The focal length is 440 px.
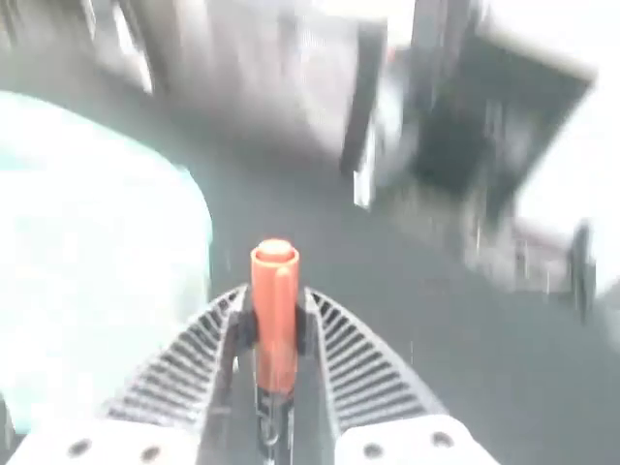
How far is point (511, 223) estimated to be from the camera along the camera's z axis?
59.22 inches

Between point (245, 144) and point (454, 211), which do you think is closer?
point (245, 144)

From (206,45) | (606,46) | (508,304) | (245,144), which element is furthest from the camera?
(606,46)

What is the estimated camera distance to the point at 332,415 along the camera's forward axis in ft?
0.269

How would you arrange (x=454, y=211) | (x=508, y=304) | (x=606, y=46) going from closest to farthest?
(x=508, y=304) → (x=606, y=46) → (x=454, y=211)

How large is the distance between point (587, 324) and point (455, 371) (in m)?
0.158

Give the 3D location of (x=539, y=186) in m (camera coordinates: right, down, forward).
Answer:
(0.790, -0.136, 1.492)

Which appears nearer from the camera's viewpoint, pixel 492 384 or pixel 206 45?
pixel 492 384

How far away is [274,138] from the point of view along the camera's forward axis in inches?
22.09

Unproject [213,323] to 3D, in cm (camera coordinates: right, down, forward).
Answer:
(-2.2, 2.4, 10.8)

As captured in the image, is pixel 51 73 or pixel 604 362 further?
pixel 51 73

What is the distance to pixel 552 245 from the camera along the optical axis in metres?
1.400

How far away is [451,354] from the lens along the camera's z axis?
38.8 cm

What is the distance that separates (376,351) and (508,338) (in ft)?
1.182

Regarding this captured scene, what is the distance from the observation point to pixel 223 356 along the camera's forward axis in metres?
0.099

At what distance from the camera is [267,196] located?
0.488 m

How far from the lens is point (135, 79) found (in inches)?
23.84

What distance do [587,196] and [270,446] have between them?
1.537m

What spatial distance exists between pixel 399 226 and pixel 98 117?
1.256 ft

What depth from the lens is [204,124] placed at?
0.560 m

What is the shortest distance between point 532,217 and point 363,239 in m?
1.285

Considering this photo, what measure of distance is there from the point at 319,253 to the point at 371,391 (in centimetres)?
35.5

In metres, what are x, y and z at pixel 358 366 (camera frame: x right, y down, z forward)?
(0.012, 0.030, 0.094)
